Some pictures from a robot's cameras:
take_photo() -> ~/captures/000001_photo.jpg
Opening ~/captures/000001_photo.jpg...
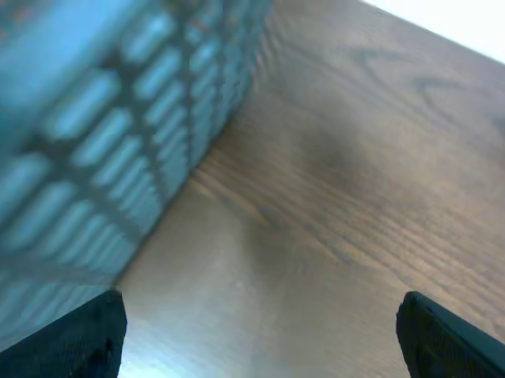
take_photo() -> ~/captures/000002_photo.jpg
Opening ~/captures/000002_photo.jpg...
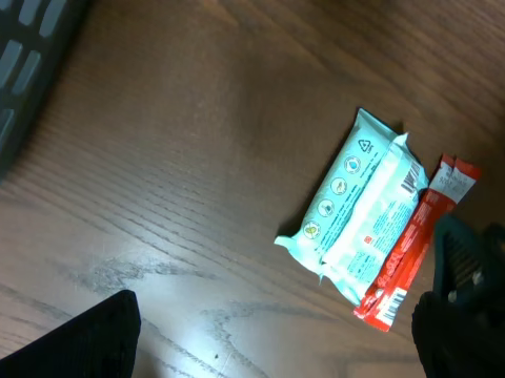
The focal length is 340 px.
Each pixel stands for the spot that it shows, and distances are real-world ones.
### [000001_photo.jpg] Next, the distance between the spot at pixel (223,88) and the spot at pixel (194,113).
Looks like 1.9 inches.

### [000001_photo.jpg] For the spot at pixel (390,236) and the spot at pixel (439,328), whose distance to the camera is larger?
The spot at pixel (390,236), it's more distant.

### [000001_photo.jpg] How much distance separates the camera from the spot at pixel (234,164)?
It's about 14.3 inches away.

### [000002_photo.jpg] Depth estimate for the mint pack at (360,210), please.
About 9.8 inches.

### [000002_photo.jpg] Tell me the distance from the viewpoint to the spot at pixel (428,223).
10.5 inches, roughly.

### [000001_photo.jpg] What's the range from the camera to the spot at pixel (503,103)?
The camera is 16.8 inches from the spot at pixel (503,103).

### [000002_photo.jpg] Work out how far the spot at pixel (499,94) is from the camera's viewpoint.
10.7 inches, roughly.

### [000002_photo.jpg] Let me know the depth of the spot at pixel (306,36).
10.2 inches or so.

